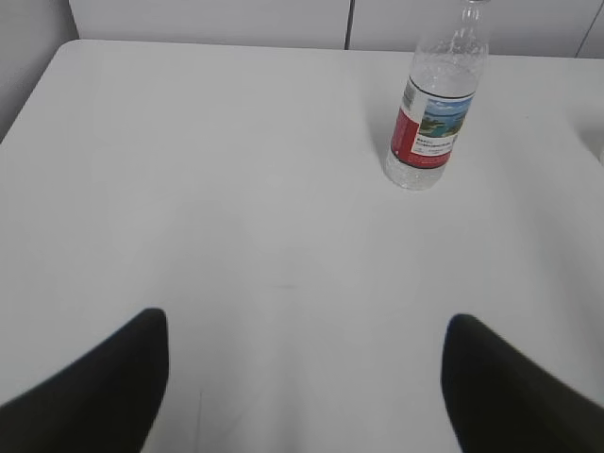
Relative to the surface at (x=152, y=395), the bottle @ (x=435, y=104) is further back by 30.8 centimeters.
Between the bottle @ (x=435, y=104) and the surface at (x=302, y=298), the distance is 20.9 centimeters.
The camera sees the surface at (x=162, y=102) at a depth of 58.6 centimeters.
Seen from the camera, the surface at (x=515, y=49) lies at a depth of 75.7 centimeters.
